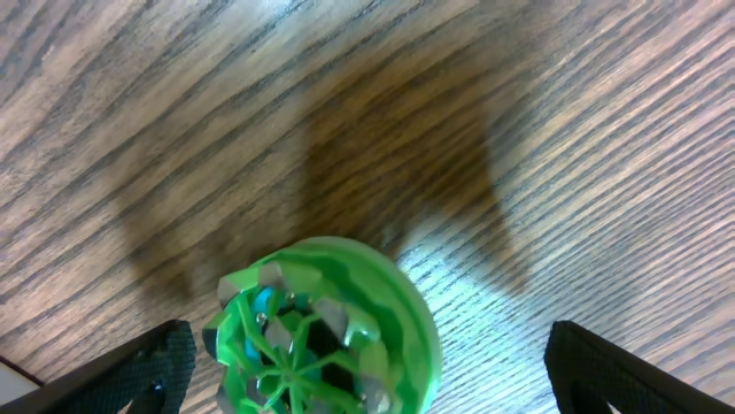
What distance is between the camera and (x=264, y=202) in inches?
3.82

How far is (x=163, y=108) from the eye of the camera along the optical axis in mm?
87

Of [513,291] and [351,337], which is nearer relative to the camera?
[351,337]

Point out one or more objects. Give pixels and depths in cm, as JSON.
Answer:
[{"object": "green latticed ball", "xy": [329, 328], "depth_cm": 7.4}]

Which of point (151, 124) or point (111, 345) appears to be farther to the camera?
point (111, 345)

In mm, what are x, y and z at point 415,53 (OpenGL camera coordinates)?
(12, 35, -85)

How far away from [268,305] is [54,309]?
0.077 meters

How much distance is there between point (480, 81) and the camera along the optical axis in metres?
0.087

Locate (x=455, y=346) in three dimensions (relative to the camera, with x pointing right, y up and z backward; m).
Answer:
(0.029, -0.045, -0.118)

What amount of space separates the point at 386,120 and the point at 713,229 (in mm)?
98

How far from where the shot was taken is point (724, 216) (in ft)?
0.338

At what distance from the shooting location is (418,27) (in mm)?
82

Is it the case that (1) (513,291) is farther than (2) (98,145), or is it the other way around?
(1) (513,291)

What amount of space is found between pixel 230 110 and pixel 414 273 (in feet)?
0.212

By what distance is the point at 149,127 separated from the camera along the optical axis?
89 mm

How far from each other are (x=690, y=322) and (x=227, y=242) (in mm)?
144

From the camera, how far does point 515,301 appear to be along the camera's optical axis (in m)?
0.112

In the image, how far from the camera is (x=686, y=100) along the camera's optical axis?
3.56 inches
